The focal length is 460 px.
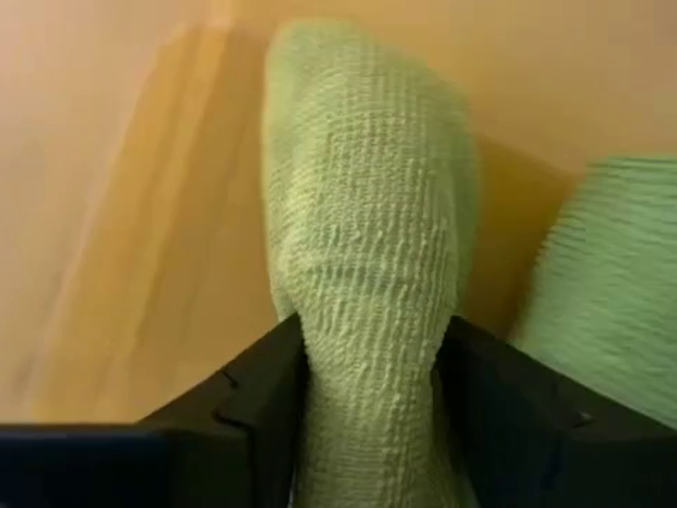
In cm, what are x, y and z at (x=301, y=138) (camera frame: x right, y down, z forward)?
(-0.8, -2.5, 9.8)

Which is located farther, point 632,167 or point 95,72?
point 95,72

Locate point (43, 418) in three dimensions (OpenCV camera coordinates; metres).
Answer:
(-0.086, 0.048, 0.132)

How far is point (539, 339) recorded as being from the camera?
10.1 centimetres

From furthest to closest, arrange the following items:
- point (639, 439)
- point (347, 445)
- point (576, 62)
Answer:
point (576, 62) > point (347, 445) > point (639, 439)

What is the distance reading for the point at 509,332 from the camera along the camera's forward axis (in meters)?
0.12

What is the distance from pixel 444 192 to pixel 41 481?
0.247 feet

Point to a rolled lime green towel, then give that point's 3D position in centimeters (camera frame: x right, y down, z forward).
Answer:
(366, 184), at (0.5, -1.4, 8.9)

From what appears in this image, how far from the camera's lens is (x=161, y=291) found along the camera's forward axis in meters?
0.13

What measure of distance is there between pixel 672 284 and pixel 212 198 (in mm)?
106

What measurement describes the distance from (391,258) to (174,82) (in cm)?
7.9

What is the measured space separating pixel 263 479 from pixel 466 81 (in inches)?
4.00

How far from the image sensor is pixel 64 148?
124 mm

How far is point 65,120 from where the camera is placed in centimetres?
12.3

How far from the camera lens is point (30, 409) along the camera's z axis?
13.2 centimetres

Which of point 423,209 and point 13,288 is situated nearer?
point 423,209

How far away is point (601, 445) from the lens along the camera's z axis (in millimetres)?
51

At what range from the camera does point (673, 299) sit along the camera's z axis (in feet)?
0.28
